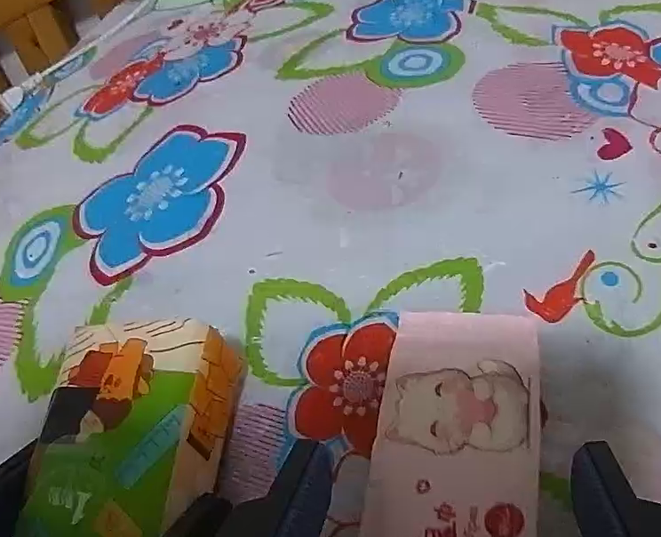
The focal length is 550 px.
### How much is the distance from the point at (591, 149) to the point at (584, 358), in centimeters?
9.3

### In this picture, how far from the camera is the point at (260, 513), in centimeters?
8.9

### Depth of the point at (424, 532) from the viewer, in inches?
4.4

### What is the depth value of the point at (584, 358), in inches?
5.3

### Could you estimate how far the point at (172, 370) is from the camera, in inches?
5.3

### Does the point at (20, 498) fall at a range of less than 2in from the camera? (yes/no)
no

